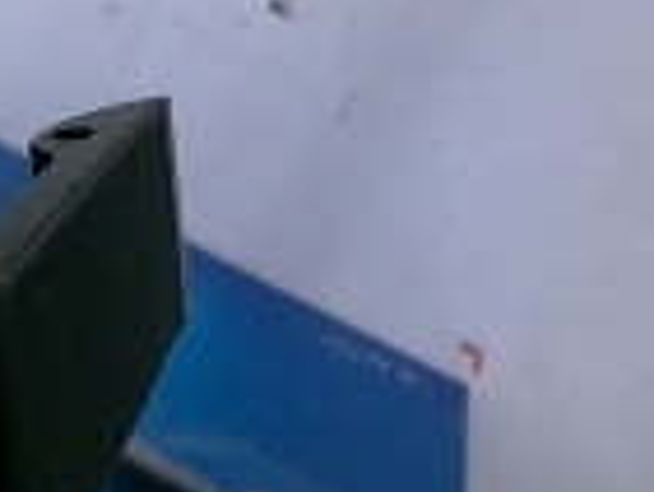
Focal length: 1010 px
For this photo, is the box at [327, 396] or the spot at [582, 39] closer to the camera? box at [327, 396]
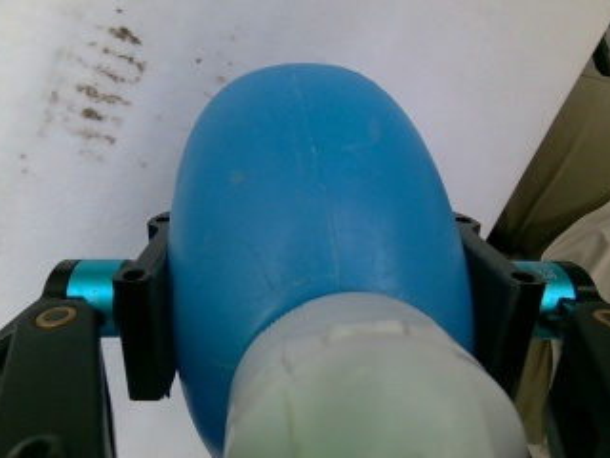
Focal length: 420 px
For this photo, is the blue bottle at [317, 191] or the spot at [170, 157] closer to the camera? blue bottle at [317, 191]
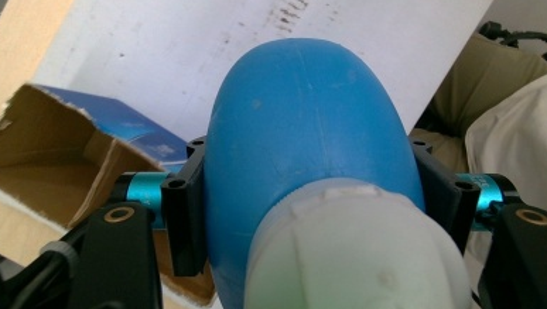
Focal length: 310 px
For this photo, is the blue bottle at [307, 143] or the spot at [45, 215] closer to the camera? blue bottle at [307, 143]
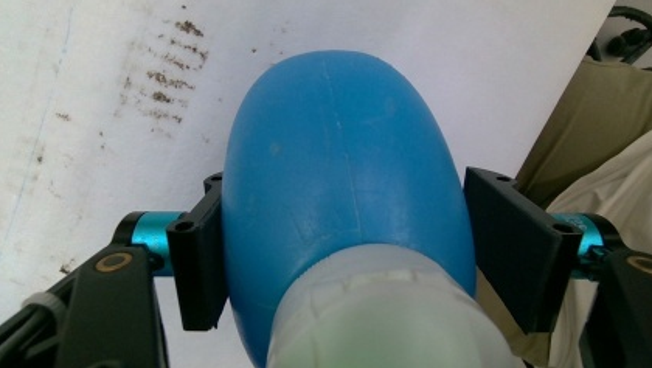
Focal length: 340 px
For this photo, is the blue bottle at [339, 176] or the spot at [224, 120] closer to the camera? blue bottle at [339, 176]
